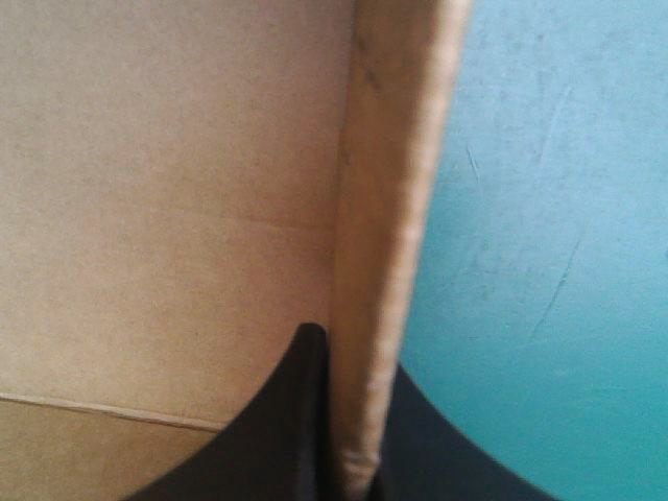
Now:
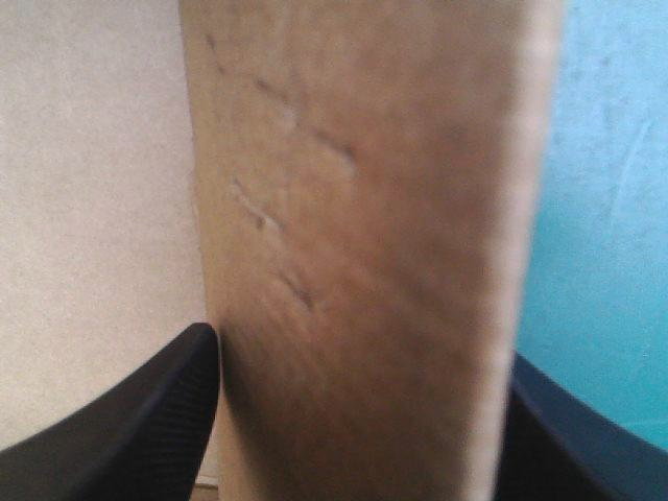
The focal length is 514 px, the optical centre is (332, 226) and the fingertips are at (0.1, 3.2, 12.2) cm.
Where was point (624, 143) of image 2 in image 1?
[552, 103]
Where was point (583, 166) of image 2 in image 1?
[521, 119]
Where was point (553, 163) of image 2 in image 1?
[498, 115]
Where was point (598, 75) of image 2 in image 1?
[534, 47]
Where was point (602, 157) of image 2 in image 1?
[535, 113]
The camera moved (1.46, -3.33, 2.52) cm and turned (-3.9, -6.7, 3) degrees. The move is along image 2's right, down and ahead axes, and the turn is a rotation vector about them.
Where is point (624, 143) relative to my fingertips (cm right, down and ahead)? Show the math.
In image 1: (552, 103)
Lens distortion: small
Corrected for the turn = (552, 103) rotated by (3.9, 6.7, -3) degrees = (624, 43)
Disparity in y = 43 - 143 = -100 px
Pixels from centre = 43 - 226 = -183 px
Depth = (focal length · move down - pixels from centre · move ahead) / disparity = (514 · (-3.33) - (-183) · 2.52) / (-100) = (-1711.62 - (-461.16)) / (-100) = -1250.46 / (-100) = 12.5 cm
Right of the camera = (x - centre x) · depth / focal length = (624 - 332) · 12.5 / 514 = 7.1 cm
Down from the camera = (y - centre y) · depth / focal length = (143 - 226) · 12.5 / 514 = -2.0 cm
Offset = (right, down, depth) - fingertips = (7.1, -2.0, 12.5) - (0.1, 3.2, 12.2) = (7.0, -5.2, 0.3) cm
Between the fingers? no
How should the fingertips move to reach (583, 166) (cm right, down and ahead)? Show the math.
In image 1: (521, 119)
Lens distortion: small
Corrected for the turn = (521, 119) rotated by (3.9, 6.7, -3) degrees = (589, 63)
Disparity in y = 63 - 166 = -103 px
Pixels from centre = 63 - 226 = -163 px
Depth = (focal length · move down - pixels from centre · move ahead) / disparity = (514 · (-3.33) - (-163) · 2.52) / (-103) = (-1711.62 - (-410.76)) / (-103) = -1300.86 / (-103) = 12.6 cm
Right of the camera = (x - centre x) · depth / focal length = (583 - 332) · 12.6 / 514 = 6.2 cm
Down from the camera = (y - centre y) · depth / focal length = (166 - 226) · 12.6 / 514 = -1.5 cm
Offset = (right, down, depth) - fingertips = (6.2, -1.5, 12.6) - (0.1, 3.2, 12.2) = (6.1, -4.7, 0.4) cm
Between the fingers? no
